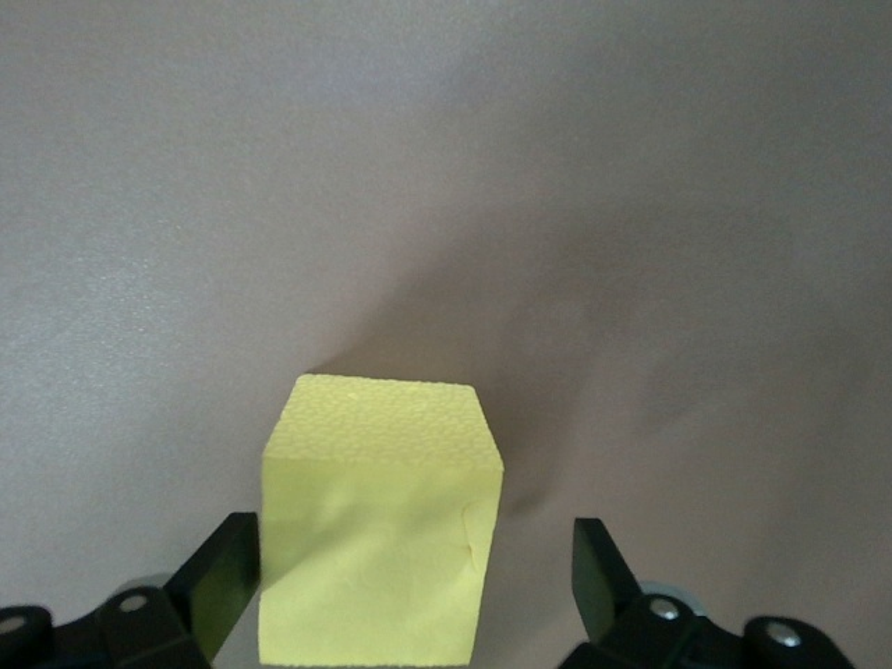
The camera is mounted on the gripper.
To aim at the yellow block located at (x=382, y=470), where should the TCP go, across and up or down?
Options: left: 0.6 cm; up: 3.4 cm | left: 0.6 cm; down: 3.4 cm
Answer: left: 0.6 cm; up: 3.4 cm
